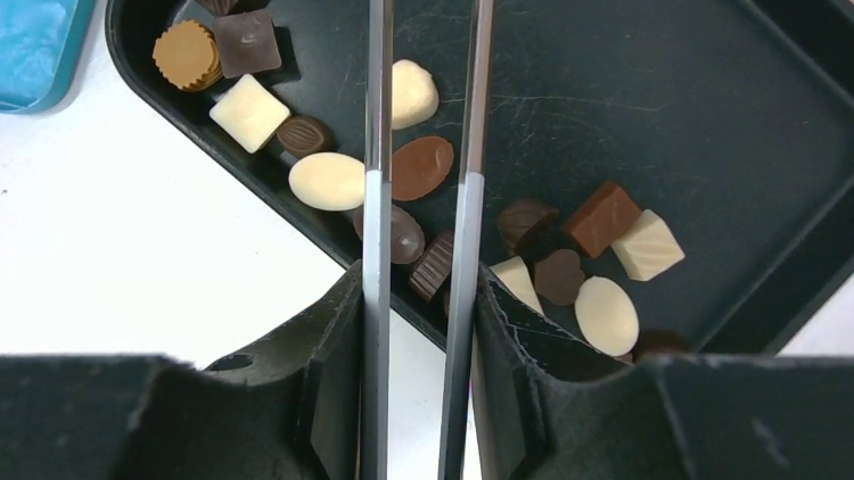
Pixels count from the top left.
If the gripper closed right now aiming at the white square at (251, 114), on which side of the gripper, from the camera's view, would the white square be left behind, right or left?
left

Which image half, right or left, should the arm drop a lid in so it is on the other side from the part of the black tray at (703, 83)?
left

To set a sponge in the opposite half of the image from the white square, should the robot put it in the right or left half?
right

